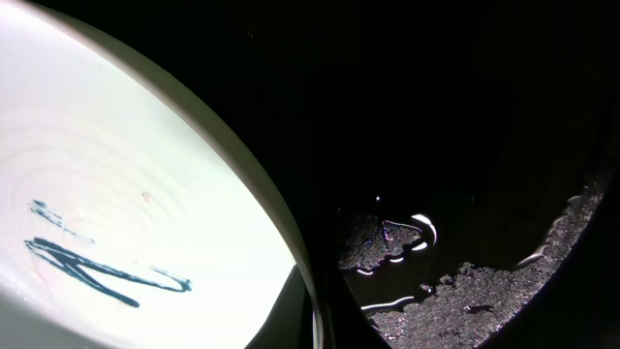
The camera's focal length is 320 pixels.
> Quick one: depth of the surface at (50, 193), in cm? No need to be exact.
Roughly 12 cm.
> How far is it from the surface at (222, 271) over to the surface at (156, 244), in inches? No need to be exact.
Roughly 1 in.
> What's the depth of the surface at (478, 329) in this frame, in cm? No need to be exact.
Roughly 10 cm.
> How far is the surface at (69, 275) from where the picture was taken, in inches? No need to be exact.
Roughly 6 in.
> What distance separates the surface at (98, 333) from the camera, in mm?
Roughly 159 mm.
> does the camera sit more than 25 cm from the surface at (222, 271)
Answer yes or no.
No.
